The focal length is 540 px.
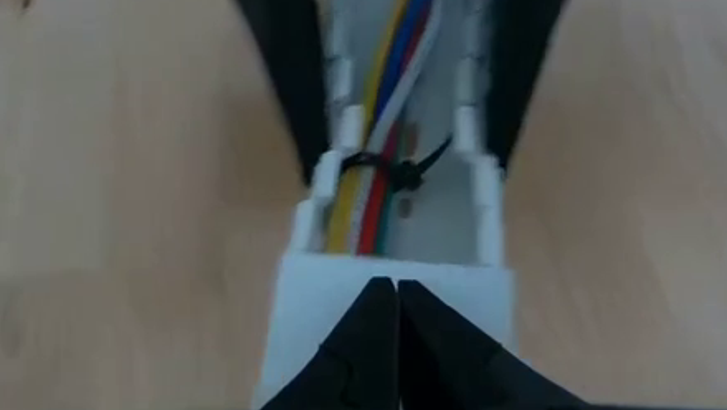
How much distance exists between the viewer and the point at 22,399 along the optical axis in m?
0.17

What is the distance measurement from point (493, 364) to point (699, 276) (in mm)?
122

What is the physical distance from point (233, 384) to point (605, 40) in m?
0.17

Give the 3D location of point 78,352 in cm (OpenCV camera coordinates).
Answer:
(-9.4, 4.9, 17.2)

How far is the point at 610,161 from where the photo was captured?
179mm

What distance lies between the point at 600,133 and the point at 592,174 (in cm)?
1.6

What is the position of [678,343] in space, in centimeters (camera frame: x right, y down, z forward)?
(8.7, 3.8, 15.4)

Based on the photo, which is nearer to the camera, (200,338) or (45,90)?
(200,338)

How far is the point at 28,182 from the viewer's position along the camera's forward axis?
202 mm

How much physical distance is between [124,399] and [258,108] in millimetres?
111

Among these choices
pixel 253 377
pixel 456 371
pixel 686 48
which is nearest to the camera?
pixel 456 371

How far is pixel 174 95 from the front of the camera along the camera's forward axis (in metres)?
0.21

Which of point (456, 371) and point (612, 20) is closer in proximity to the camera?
point (456, 371)

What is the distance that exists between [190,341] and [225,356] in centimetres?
1.3

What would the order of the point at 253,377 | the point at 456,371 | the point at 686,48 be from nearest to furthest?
the point at 456,371 < the point at 253,377 < the point at 686,48

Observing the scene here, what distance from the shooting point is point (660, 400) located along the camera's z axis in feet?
0.48

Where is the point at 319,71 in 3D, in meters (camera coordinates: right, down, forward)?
(-0.010, -0.031, 0.126)

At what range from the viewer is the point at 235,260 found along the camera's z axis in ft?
0.59

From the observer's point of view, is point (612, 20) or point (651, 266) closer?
point (651, 266)

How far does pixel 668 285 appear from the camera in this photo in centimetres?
16.1

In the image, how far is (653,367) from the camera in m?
0.15

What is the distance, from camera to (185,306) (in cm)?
17.5

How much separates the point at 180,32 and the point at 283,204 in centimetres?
9.6
